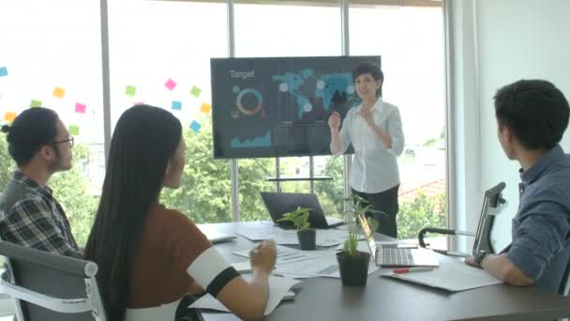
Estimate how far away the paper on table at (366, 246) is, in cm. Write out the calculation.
Edges: (339, 244), (417, 247)
Actual span ≈ 31.3 cm
Span in pixels = √((417 − 339)² + (247 − 244)²) = 78 px
Focal length ≈ 530 px
Distance = focal length × actual span ÷ span in pixels = 530 × 31.3 ÷ 78 = 212.7 cm
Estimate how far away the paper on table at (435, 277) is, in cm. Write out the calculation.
Edges: (382, 275), (500, 282)
Actual span ≈ 35.0 cm
Span in pixels = √((500 − 382)² + (282 − 275)²) = 118 px
Distance = focal length × actual span ÷ span in pixels = 530 × 35.0 ÷ 118 = 157.2 cm
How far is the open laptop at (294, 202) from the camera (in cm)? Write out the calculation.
Edges: (260, 193), (344, 223)
Actual span ≈ 42.3 cm
Span in pixels = √((344 − 260)² + (223 − 193)²) = 89 px
Distance = focal length × actual span ÷ span in pixels = 530 × 42.3 ÷ 89 = 251.9 cm
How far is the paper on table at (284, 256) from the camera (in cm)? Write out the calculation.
Edges: (232, 253), (324, 253)
Actual span ≈ 34.2 cm
Span in pixels = 324 − 232 = 92 px
Distance = focal length × actual span ÷ span in pixels = 530 × 34.2 ÷ 92 = 197.0 cm
